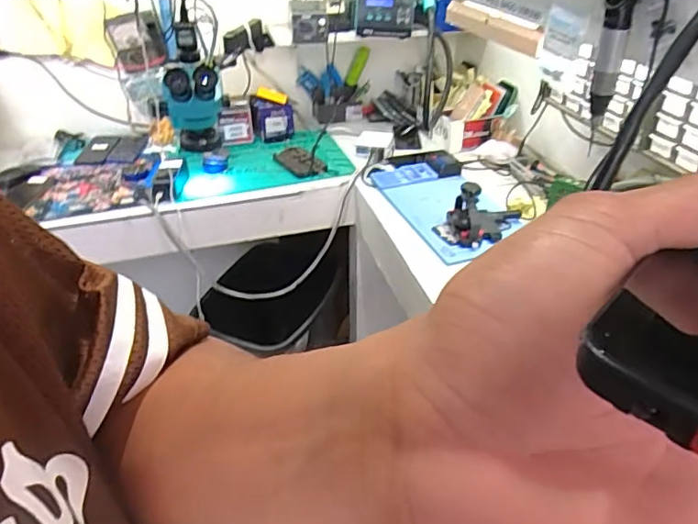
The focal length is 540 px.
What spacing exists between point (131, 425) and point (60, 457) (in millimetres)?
38

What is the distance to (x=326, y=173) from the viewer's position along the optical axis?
52.61 inches

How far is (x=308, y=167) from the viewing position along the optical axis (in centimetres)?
136.9

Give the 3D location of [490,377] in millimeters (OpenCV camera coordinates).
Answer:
(32, 26, 128)

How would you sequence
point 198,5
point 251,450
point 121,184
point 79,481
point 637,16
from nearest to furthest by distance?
point 251,450 < point 79,481 < point 637,16 < point 198,5 < point 121,184

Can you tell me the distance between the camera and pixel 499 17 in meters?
0.912

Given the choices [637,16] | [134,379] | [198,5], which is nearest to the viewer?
[134,379]

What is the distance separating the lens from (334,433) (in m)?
0.156

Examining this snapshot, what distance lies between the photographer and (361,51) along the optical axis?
1633mm

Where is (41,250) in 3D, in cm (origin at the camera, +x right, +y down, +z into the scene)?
(-14.1, -0.6, 25.1)

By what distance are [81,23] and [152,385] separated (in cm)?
132.1

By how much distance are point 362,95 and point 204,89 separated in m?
0.626

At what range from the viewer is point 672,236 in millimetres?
148

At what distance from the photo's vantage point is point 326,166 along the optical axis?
134.6cm

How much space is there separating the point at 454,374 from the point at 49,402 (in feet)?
0.561

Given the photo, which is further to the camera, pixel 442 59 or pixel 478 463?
pixel 442 59

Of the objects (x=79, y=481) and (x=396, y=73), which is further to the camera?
(x=396, y=73)

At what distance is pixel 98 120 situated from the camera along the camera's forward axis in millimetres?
1458

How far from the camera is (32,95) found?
4.492 ft

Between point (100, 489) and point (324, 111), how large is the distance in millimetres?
1475

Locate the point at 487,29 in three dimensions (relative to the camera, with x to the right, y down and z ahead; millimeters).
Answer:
(244, -410, 925)
